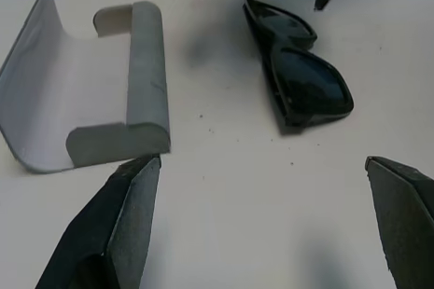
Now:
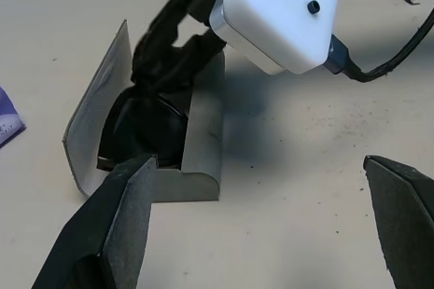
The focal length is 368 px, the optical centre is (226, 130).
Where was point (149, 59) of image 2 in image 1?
moved
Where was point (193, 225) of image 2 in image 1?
hidden
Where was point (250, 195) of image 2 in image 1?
[202, 141]
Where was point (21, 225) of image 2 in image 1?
out of view
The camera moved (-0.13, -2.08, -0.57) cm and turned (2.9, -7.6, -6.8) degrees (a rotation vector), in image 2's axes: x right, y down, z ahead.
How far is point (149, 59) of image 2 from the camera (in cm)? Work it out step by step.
Same point in image 1: it moved, so can't triangulate
Estimated depth ≈ 23.4 cm
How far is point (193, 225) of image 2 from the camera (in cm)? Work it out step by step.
Same point in image 1: hidden, so can't triangulate
Estimated depth ≈ 20.3 cm
